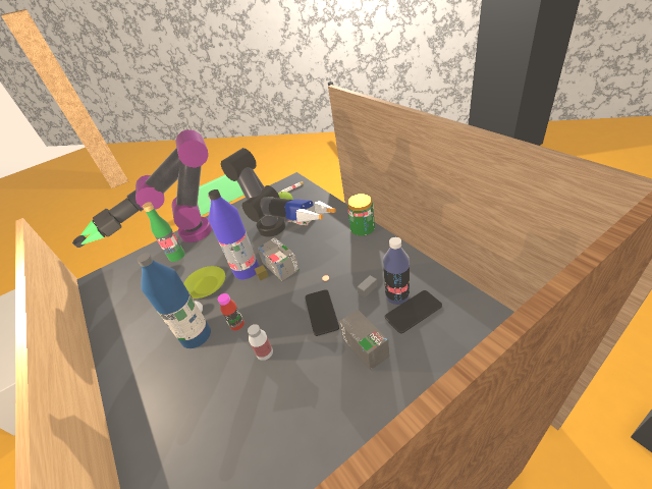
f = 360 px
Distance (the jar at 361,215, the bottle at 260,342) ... 52.5 cm
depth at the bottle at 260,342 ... 89.2 cm
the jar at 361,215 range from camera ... 118.1 cm
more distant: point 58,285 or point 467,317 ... point 58,285
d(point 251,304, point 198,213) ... 44.0 cm
